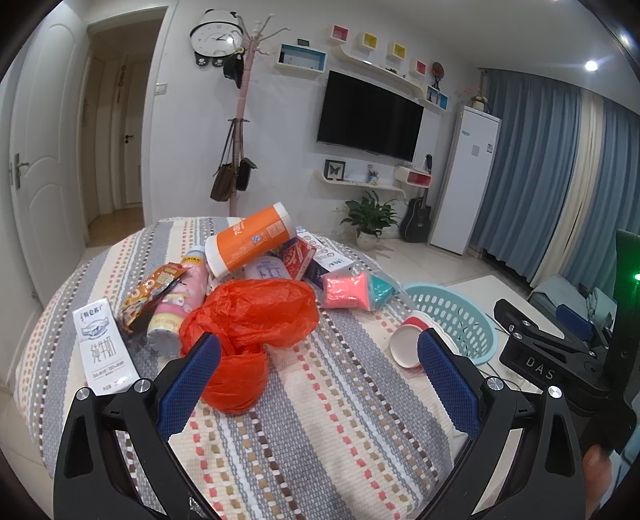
For this photo, is the light-blue basket located at (452,320) or the crumpled red plastic bag located at (251,320) closer to the camera? Answer in a sentence.
Answer: Between the light-blue basket located at (452,320) and the crumpled red plastic bag located at (251,320), the lens is nearest to the crumpled red plastic bag.
Farther one, the orange canister located at (250,244) or the striped cloth located at (303,432)? Answer in a sentence.
Answer: Given the orange canister located at (250,244) and the striped cloth located at (303,432), the farther one from the lens is the orange canister.
Is the snack wrapper located at (150,291) nearer the camera than the red-and-white paper cup located at (407,346) is?
Answer: yes
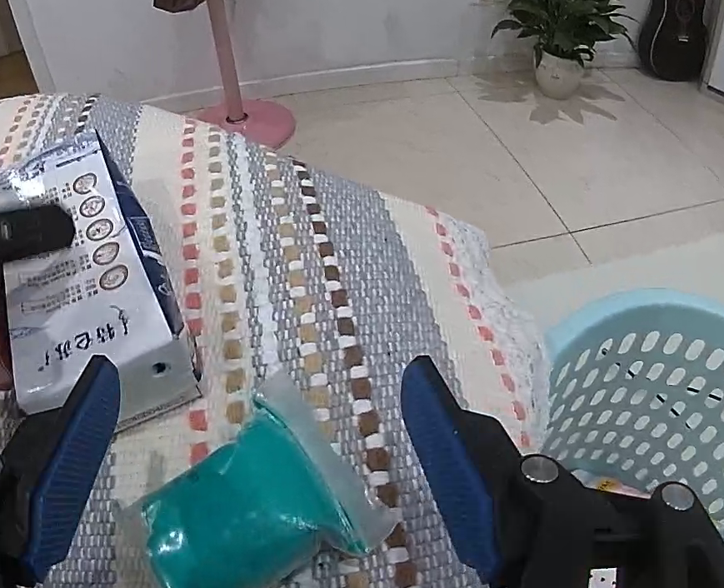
For this photo, is the striped woven table located at (307,283) or pixel (647,241) closer to the camera? Answer in a sentence.
Answer: Between the striped woven table located at (307,283) and pixel (647,241), the lens is nearest to the striped woven table located at (307,283).
Farther one, pixel (542,340) or pixel (172,559)? Answer in a sentence.
Answer: Given pixel (542,340) and pixel (172,559), the farther one from the lens is pixel (542,340).
Is pixel (221,584) nearer the camera than pixel (139,419) is?
Answer: yes
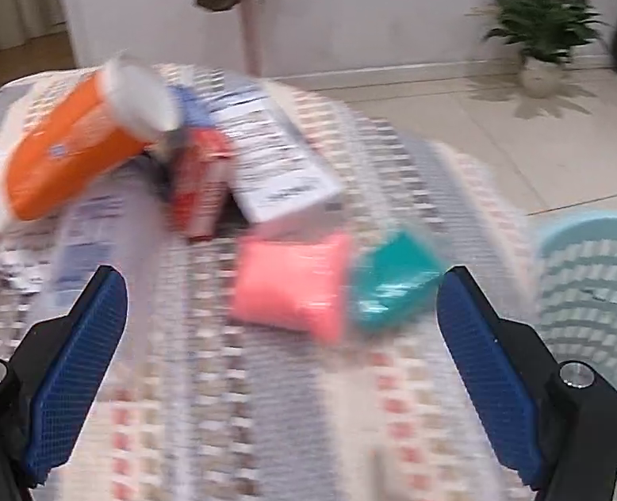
For this photo, is pixel (293,161) or pixel (234,453) closer to the camera? Answer in a sentence.
Answer: Between pixel (293,161) and pixel (234,453), the lens is nearest to pixel (234,453).
Farther one, the worktop located at (288,471) or pixel (519,258)? Answer in a sentence.
Answer: Given the worktop located at (288,471) and pixel (519,258), the farther one from the lens is pixel (519,258).
Is pixel (396,433) nearer the camera than pixel (270,218) is?
Answer: yes
